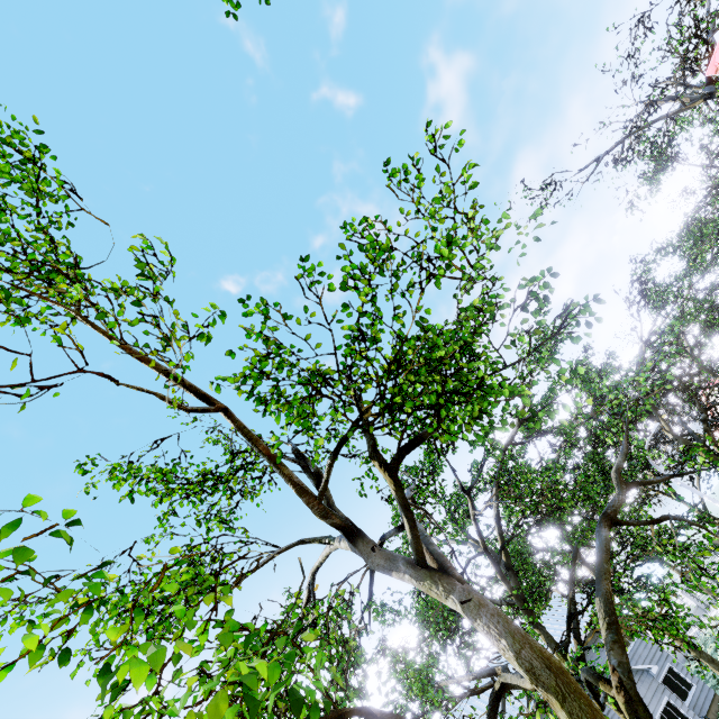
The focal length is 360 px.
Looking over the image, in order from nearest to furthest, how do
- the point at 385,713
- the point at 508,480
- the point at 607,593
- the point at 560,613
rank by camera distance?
the point at 385,713 → the point at 607,593 → the point at 508,480 → the point at 560,613

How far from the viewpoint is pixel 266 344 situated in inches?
206

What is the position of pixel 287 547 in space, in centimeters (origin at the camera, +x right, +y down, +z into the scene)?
(-165, 427, 816)

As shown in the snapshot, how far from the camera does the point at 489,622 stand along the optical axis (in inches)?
177

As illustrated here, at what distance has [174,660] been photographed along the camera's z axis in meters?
2.79

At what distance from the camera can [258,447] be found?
668 centimetres

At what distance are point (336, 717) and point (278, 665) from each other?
11.4 feet

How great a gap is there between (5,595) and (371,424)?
474 centimetres

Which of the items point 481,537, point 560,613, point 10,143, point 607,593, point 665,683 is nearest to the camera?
point 607,593

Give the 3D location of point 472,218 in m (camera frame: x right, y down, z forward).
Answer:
(1.73, -2.16, 5.50)

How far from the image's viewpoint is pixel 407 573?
5.40 m

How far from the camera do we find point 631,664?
21734 millimetres

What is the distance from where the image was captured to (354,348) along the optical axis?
18.6 feet

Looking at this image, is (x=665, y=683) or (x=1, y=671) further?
(x=665, y=683)

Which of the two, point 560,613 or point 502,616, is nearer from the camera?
point 502,616

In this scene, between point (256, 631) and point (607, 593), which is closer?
point (256, 631)

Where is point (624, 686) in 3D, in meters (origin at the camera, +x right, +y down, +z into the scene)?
(3.00, 3.71, 4.08)

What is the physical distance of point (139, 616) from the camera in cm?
280

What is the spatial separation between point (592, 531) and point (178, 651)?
16.1 m

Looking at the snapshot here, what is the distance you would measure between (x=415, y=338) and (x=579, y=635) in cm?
1364

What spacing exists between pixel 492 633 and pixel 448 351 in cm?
354

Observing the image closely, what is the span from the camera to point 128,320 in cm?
450

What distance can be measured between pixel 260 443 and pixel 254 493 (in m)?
2.50
